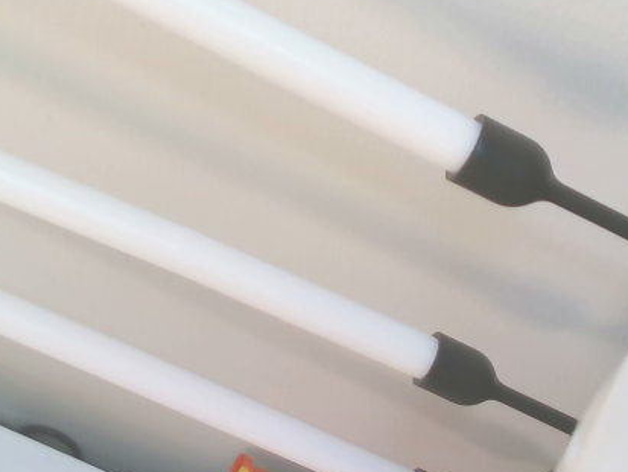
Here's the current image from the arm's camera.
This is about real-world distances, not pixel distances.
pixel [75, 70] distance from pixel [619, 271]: 28.2 centimeters
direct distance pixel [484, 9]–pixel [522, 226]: 11.0 centimeters
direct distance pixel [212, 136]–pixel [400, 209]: 10.1 centimeters
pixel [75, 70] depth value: 45.7 centimeters
